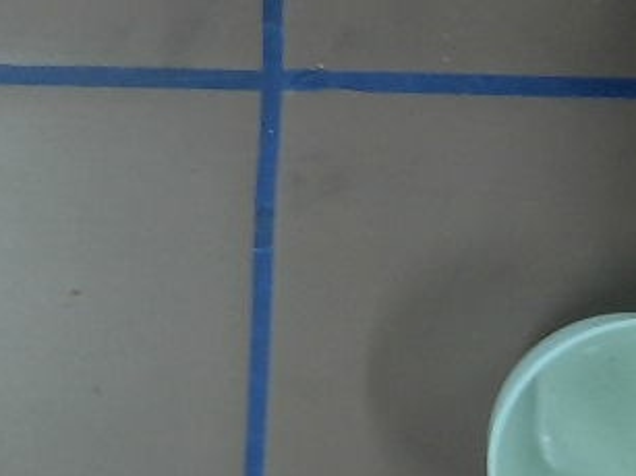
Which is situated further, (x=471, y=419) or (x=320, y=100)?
(x=471, y=419)

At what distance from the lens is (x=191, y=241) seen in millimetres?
475

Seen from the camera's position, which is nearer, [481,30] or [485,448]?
[481,30]

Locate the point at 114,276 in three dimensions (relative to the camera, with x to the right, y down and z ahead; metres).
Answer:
(-0.102, 0.019, 0.477)

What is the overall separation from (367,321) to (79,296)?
0.476ft

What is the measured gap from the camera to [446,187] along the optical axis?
47.6cm

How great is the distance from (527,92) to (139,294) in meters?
0.213

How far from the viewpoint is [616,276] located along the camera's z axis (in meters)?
0.491

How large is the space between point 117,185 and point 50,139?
39mm

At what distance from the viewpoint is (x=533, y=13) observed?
1.503ft

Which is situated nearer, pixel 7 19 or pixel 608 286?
pixel 7 19

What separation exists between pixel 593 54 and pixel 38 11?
26.4 centimetres

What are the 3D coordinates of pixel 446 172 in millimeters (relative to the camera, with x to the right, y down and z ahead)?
(62, -32, 474)

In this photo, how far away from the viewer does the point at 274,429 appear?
0.501 m

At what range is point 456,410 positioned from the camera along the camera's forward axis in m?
0.504

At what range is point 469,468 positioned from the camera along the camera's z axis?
0.511 metres

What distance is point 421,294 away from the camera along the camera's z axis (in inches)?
19.21

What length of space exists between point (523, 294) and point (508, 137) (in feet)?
0.260

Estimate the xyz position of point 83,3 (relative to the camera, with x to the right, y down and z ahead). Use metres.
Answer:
(-0.111, -0.112, 0.445)

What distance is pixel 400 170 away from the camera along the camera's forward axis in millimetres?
472

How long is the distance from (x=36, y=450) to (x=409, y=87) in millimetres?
266
